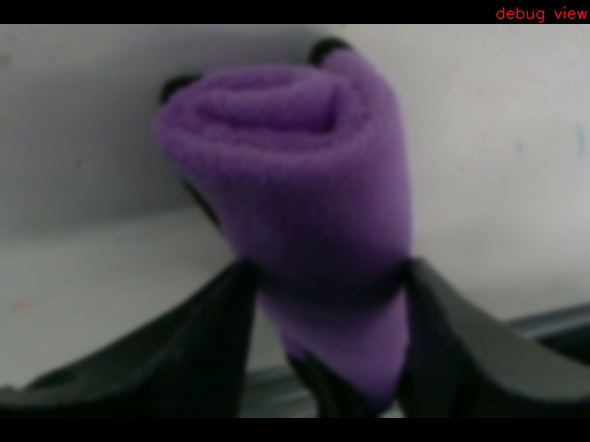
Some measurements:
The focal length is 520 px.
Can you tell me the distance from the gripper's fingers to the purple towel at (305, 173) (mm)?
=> 46 millimeters
